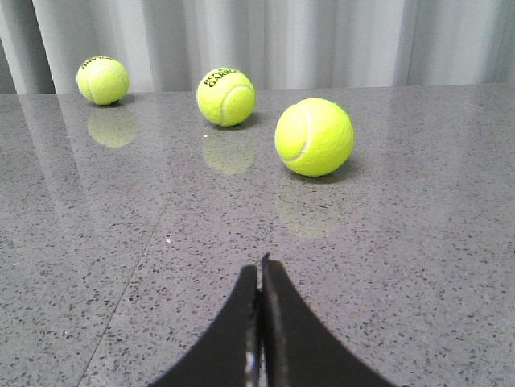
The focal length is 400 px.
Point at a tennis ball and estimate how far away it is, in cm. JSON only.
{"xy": [314, 131], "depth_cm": 31.0}
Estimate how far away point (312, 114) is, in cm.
31.3
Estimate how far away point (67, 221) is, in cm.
29.7
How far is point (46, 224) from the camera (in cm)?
29.4
